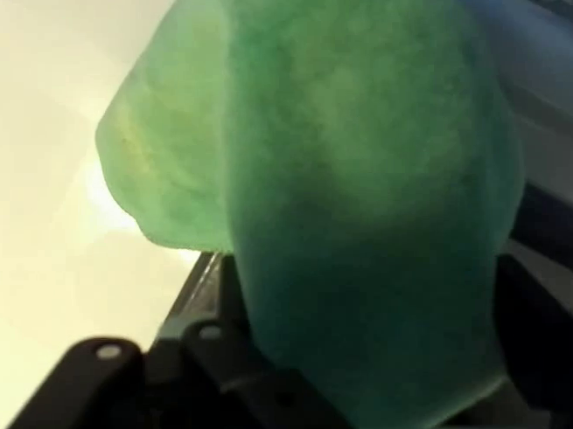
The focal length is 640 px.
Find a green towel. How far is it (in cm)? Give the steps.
Location: (307, 143)
Endpoints: (243, 285), (484, 45)
Apparent span = sqrt((484 - 243)^2 + (285 - 45)^2) = 340 px
Physical span: about 6.9 cm
Distance from the camera = focal length * physical span / apparent span = 640 * 6.9 / 340 = 13.0 cm
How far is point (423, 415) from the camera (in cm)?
13.6
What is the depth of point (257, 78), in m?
0.12
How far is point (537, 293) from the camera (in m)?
0.14
